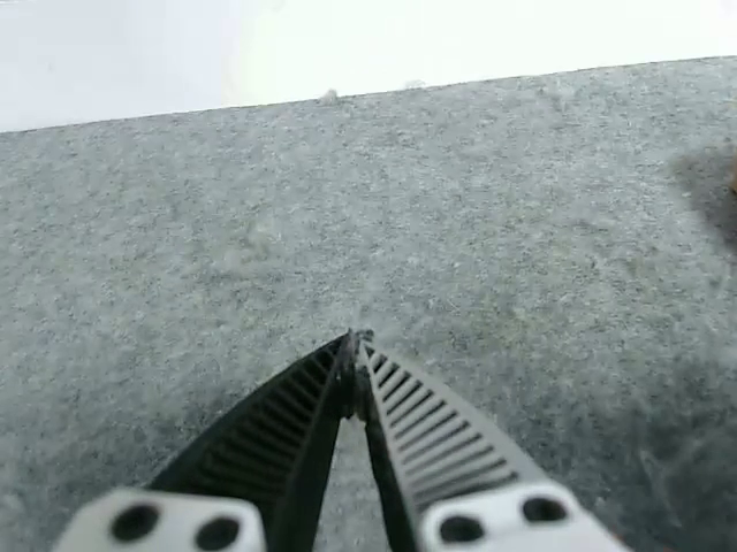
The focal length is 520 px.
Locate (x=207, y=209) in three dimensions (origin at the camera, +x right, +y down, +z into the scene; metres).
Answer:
(-0.098, -0.041, 0.315)

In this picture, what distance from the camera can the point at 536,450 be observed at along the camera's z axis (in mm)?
194

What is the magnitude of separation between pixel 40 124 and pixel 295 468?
42.7 cm

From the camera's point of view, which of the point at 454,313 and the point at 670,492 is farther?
the point at 454,313

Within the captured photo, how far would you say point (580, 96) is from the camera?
1.169 ft

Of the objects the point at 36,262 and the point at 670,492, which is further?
the point at 36,262

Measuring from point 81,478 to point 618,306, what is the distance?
238 mm

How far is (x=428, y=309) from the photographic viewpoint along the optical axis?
24.5 centimetres

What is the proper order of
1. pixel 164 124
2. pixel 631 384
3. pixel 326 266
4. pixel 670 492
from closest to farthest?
pixel 670 492
pixel 631 384
pixel 326 266
pixel 164 124

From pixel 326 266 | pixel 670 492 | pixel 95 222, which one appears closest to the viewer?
pixel 670 492

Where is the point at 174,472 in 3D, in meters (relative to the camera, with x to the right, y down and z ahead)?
(-0.032, 0.032, 0.086)

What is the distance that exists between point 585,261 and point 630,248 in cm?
2.4

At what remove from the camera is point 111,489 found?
0.201 m

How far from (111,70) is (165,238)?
162 millimetres

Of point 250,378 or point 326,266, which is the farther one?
point 326,266

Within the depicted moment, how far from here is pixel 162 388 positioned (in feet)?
0.757

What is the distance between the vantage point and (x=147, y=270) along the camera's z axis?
0.284 m

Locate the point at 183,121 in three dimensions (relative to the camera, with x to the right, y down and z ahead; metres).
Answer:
(-0.139, -0.117, 0.391)

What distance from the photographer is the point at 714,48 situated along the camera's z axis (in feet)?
1.211

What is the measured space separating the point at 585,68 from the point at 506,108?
0.077 meters

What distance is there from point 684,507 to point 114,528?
18.0cm

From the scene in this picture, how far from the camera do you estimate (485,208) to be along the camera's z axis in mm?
290

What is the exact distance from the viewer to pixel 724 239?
0.838 feet
